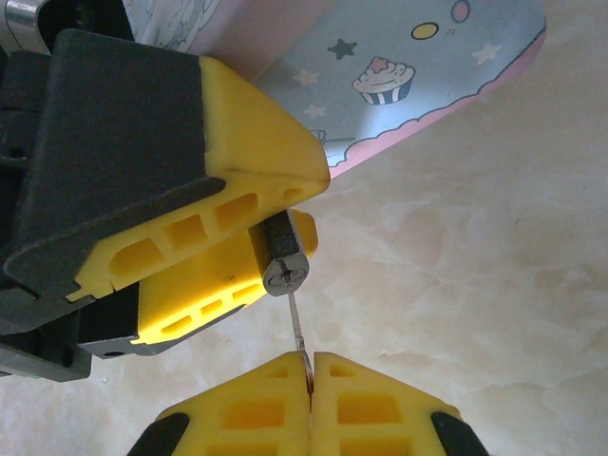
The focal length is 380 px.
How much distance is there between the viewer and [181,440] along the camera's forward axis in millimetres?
57

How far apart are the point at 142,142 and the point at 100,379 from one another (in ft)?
0.757

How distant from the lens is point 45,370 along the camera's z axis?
9.9cm

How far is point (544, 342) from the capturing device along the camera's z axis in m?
0.127

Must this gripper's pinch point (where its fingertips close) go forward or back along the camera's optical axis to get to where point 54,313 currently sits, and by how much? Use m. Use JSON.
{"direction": "back", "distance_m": 0.017}

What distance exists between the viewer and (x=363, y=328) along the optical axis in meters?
0.162

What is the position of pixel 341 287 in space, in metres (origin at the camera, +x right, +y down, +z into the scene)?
(0.017, 0.025, 0.172)

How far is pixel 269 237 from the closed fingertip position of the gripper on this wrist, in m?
0.035

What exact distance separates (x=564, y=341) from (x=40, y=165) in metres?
0.155

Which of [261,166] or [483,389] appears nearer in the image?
[261,166]

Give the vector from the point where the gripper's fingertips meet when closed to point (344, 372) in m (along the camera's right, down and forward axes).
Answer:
(0.008, -0.005, -0.013)

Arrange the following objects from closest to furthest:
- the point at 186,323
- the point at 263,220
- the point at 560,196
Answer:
the point at 263,220
the point at 186,323
the point at 560,196

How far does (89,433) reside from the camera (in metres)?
0.235

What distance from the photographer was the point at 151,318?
0.103m

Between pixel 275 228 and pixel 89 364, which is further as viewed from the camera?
pixel 89 364

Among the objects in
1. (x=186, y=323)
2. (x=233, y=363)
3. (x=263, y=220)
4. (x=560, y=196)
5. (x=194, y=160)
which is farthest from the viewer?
(x=233, y=363)

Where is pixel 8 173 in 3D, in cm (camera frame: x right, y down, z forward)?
(-5.8, -1.1, 7.2)

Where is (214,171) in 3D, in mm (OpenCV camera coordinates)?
(-17, -12, 72)

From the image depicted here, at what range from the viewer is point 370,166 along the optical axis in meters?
0.181

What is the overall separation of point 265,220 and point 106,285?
3.8 centimetres

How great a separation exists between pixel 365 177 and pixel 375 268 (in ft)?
0.149

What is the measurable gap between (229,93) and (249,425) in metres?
0.069

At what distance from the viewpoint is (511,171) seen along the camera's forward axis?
147 millimetres

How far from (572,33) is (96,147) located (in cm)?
17.9

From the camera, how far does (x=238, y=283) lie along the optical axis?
10.9 cm

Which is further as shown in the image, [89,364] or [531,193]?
[531,193]

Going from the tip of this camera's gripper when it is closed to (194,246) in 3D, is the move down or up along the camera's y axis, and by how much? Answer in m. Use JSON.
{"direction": "up", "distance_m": 0.032}
